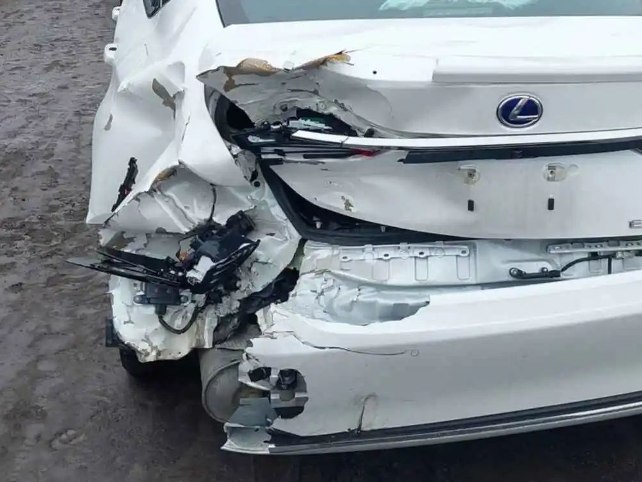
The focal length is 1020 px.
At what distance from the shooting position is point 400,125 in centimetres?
248

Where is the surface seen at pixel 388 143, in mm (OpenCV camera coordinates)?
(166, -237, 2476)

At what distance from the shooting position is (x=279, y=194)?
103 inches

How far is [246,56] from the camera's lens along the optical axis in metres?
2.60

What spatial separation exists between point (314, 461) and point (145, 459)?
1.71ft

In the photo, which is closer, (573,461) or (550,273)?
(550,273)

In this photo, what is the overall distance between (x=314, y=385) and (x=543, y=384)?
590mm

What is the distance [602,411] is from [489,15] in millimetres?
1343

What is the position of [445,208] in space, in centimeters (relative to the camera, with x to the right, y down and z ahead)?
(32, -8, 257)

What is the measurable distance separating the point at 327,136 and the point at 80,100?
5.19 metres

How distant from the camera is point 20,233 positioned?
16.6ft

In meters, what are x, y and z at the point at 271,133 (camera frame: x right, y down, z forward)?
(-0.12, -0.27, 2.53)

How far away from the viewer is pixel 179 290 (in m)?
2.70

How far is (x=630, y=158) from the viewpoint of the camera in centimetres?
258

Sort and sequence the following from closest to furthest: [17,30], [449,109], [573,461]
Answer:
[449,109], [573,461], [17,30]

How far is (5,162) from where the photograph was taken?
613cm

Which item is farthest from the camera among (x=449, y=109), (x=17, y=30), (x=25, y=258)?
(x=17, y=30)

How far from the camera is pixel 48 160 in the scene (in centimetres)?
610

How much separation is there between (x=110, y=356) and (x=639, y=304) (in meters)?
2.07

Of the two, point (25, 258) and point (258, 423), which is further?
point (25, 258)

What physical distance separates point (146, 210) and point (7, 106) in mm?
4986

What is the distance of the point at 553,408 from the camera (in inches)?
104

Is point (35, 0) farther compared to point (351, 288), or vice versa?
point (35, 0)
